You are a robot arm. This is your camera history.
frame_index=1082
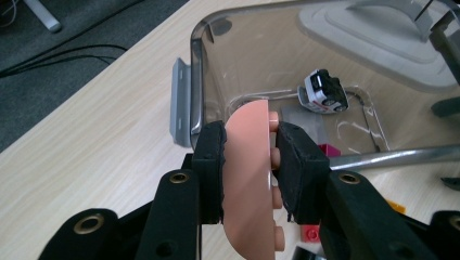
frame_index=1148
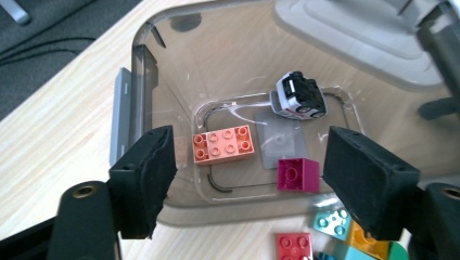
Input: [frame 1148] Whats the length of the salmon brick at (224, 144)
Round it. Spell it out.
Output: Six centimetres.
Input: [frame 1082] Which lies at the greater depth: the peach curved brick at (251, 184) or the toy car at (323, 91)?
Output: The toy car.
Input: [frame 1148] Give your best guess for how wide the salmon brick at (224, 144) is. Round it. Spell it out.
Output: Three centimetres.
